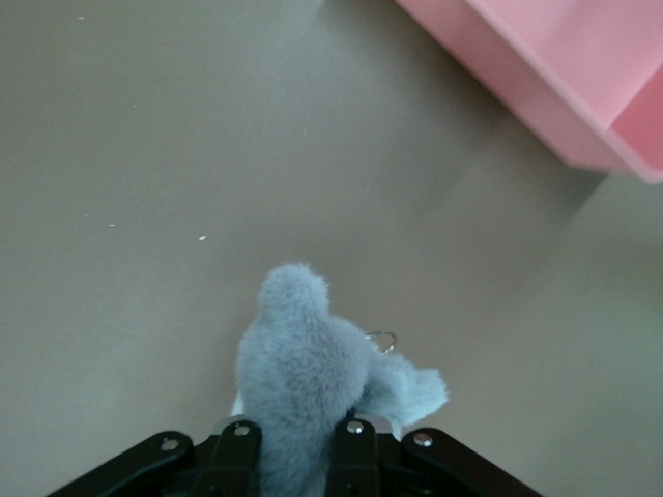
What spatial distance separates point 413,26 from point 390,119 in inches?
3.34

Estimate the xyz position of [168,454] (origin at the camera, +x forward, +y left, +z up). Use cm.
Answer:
(10.4, 4.4, -5.4)

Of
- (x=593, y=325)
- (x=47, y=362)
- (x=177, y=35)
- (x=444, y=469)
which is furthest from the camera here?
(x=593, y=325)

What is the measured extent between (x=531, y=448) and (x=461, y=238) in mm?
283

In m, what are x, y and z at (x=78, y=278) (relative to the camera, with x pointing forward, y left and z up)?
(0.390, 0.251, -0.027)

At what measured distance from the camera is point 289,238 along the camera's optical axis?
40.2cm

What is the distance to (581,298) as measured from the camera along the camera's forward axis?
446 mm

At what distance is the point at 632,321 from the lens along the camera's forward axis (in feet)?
1.51

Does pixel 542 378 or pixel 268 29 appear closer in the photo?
pixel 268 29

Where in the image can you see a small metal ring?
(393, 337)

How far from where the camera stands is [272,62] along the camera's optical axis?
0.36m

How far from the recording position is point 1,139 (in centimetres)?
35.7

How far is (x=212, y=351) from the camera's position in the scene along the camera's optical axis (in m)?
0.42

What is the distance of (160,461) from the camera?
0.334ft

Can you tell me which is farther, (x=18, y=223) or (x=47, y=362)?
(x=47, y=362)

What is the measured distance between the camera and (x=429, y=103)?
38.3 cm

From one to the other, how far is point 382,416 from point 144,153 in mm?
341

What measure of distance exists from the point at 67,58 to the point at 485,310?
47.2 centimetres
